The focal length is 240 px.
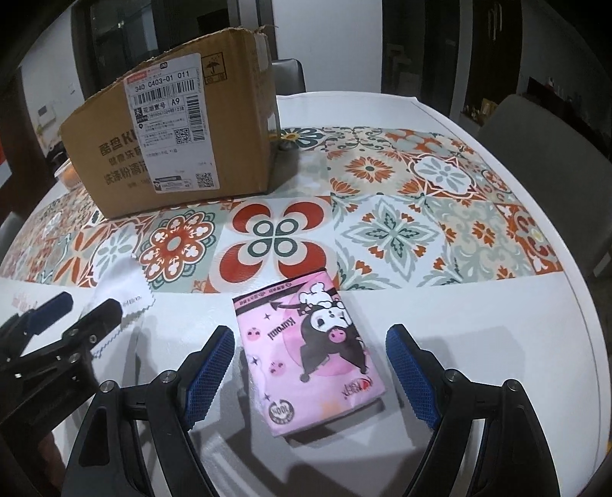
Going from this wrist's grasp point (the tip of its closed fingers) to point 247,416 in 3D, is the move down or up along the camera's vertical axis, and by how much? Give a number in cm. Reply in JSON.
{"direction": "down", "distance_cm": 4.4}

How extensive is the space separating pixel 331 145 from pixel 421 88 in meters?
3.42

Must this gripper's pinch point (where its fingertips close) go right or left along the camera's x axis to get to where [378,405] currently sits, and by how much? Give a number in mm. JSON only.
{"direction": "right", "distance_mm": 34}

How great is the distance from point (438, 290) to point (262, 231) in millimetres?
137

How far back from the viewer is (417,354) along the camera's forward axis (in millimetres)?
84

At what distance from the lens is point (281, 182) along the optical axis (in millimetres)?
223

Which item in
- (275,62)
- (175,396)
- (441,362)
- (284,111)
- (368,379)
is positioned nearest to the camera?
(175,396)

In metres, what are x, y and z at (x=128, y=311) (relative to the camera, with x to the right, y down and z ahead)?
(-0.142, 0.037, 0.142)

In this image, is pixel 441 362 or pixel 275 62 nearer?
pixel 441 362

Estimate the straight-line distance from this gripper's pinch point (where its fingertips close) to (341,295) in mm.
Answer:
29

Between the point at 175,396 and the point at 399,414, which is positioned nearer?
the point at 175,396

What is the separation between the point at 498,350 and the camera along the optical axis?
0.356 feet

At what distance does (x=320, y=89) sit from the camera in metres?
1.10

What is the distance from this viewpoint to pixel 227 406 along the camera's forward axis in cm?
10.5

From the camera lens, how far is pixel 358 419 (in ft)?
0.32

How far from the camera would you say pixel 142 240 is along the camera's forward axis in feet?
0.62

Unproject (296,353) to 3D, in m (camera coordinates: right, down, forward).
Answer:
(-0.006, 0.038, 0.095)

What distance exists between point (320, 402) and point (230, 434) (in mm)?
59

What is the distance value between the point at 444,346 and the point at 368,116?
1.288 feet

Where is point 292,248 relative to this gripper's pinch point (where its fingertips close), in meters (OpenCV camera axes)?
(-0.014, -0.047, 0.041)

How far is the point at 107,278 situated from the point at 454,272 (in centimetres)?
28.9

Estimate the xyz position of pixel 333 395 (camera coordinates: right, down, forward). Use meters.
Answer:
(0.010, 0.052, 0.083)

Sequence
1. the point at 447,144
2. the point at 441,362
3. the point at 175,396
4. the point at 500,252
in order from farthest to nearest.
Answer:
the point at 447,144 > the point at 500,252 > the point at 441,362 > the point at 175,396

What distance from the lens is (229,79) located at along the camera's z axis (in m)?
0.12

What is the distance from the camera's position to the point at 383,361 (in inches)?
4.59

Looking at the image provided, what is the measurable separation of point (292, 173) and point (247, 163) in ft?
0.21

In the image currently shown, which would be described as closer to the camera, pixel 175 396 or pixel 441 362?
pixel 175 396
